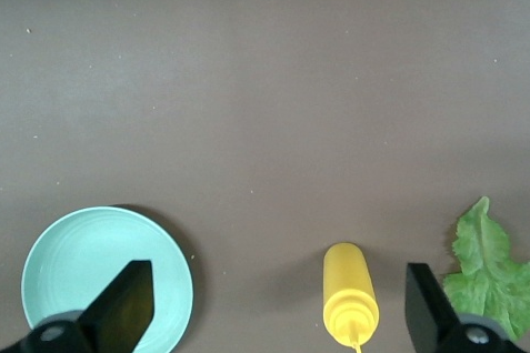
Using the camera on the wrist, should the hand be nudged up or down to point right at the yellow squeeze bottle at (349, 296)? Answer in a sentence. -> As shown by the wrist cam, the gripper reaches the yellow squeeze bottle at (349, 296) in aim by moving down.
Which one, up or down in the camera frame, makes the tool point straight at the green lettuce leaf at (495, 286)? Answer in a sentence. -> From the wrist cam's viewpoint, getting the tool on the green lettuce leaf at (495, 286) means going down.
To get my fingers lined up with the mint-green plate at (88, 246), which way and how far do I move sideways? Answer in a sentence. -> Laterally, the mint-green plate at (88, 246) lies away from the gripper tips by 251mm to the left.
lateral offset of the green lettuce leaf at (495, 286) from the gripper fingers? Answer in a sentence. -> The lateral move that lines the hand up with the green lettuce leaf at (495, 286) is 221mm to the right.
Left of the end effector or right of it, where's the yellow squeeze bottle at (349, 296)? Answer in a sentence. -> In the photo, the yellow squeeze bottle at (349, 296) is found to the right of the gripper.
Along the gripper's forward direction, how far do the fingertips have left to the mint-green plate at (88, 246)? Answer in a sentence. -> Ignoring sideways offset, the mint-green plate at (88, 246) is ahead of the fingertips along the tool axis by 331mm.
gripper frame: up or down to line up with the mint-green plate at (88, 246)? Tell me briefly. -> It's down.
